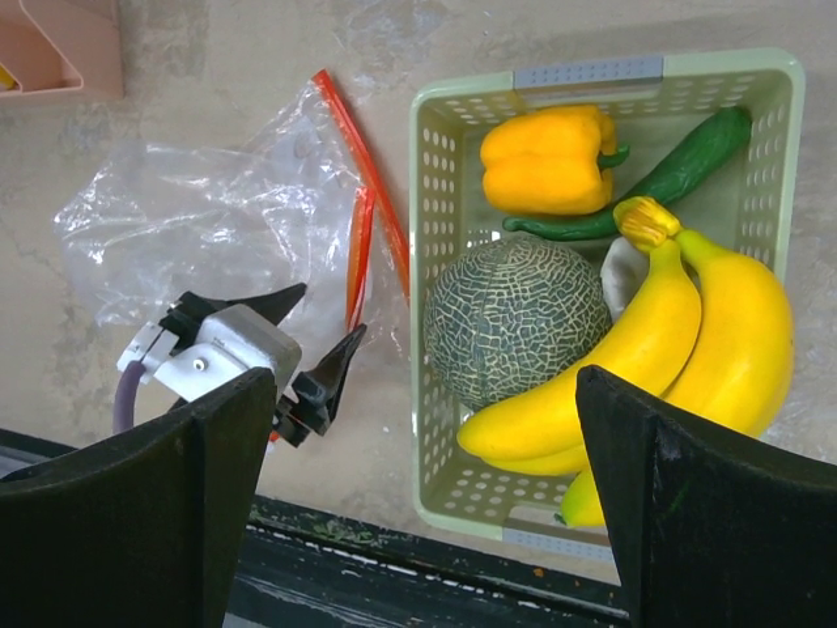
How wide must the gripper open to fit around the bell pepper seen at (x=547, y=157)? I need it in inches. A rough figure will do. approx. 3 in
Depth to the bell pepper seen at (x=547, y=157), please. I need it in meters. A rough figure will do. approx. 0.31 m
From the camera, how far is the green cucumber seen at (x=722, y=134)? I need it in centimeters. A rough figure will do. approx. 31 cm
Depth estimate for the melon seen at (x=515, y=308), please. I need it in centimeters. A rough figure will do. approx. 28 cm
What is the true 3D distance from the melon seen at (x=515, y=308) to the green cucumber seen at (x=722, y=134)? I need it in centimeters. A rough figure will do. approx. 17 cm
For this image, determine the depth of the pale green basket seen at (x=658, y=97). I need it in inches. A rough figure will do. approx. 12 in
